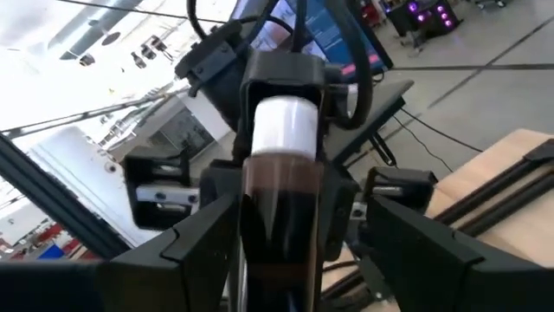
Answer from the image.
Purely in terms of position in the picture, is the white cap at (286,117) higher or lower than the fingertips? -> Higher
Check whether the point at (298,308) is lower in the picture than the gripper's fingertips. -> Yes
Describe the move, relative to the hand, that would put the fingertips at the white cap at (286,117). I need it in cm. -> Left: 0.7 centimetres, up: 3.2 centimetres, forward: 1.2 centimetres
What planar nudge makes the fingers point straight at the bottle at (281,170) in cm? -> Left: 0.9 centimetres, up: 1.6 centimetres
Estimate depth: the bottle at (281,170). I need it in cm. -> 10.0 centimetres
